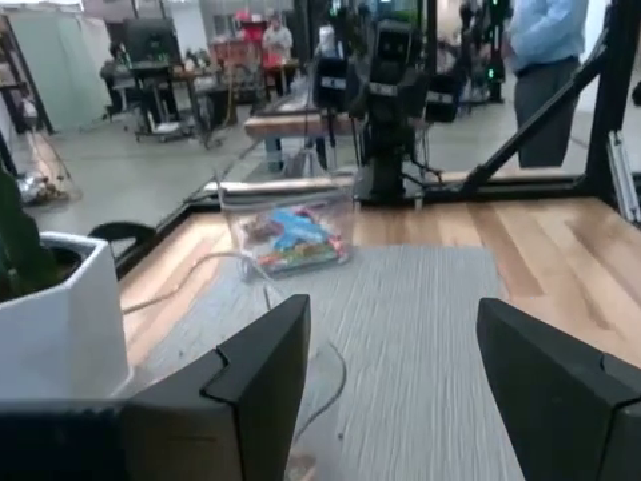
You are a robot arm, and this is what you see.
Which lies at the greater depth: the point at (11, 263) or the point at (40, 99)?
The point at (40, 99) lies farther out.

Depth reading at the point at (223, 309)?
The point at (223, 309) sits about 53.5 cm away.

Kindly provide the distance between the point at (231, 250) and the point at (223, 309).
Roughly 17.0 cm in a straight line.

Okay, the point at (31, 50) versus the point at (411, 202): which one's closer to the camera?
The point at (411, 202) is in front.

